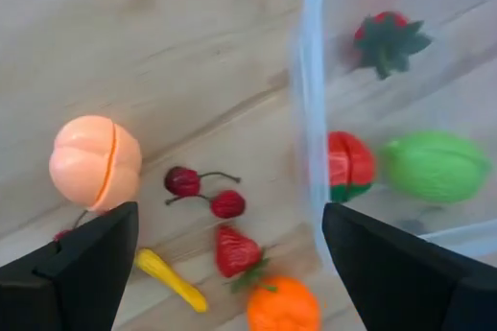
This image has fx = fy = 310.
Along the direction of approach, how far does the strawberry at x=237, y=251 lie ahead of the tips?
3.1 inches
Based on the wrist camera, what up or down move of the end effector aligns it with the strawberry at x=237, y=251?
2.9 inches down
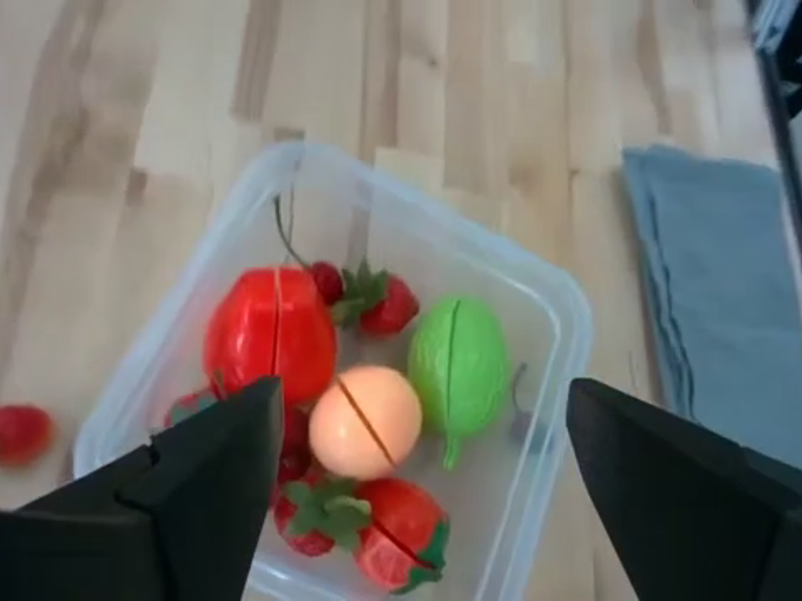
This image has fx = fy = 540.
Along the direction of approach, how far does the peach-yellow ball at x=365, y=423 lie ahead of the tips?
3.7 inches
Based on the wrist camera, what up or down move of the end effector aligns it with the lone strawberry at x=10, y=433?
2.7 inches down
